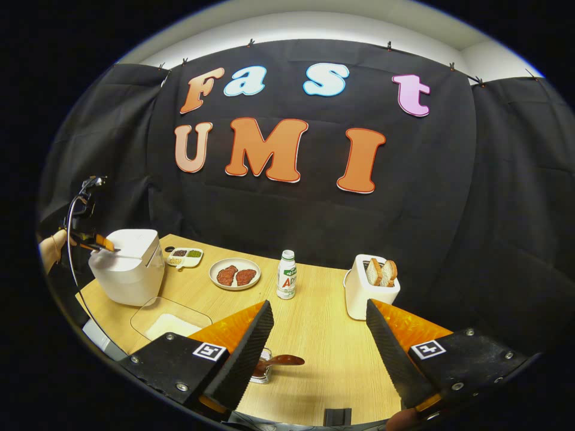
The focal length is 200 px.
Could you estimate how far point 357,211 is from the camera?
73.9 centimetres

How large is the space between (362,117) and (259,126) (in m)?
0.424

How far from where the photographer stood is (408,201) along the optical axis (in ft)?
2.170

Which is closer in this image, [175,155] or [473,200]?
[473,200]

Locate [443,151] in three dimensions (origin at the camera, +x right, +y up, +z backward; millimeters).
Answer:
(620, 311, -546)

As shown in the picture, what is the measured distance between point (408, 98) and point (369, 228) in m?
0.670

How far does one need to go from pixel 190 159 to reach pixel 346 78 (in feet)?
2.790

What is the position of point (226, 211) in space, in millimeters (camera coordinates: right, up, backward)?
(-302, 25, -907)

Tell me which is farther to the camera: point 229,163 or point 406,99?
point 229,163

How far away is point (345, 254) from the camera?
816 mm

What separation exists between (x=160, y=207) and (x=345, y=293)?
1.213 m

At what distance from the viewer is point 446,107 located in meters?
0.472

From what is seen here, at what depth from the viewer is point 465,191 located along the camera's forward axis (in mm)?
551

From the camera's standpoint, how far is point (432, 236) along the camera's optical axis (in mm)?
661

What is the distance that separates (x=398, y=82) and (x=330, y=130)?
402 mm

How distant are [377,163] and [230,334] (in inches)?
29.45

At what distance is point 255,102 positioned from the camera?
2.275ft

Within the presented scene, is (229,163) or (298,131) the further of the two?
(229,163)

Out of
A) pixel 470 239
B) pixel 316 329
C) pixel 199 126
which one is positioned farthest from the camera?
pixel 199 126

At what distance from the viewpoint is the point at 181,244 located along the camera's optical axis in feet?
3.013

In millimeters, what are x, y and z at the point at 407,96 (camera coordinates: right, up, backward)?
(459, 568, -517)

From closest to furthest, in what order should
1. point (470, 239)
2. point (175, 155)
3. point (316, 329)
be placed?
point (316, 329)
point (470, 239)
point (175, 155)

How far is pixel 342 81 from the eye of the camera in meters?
0.574
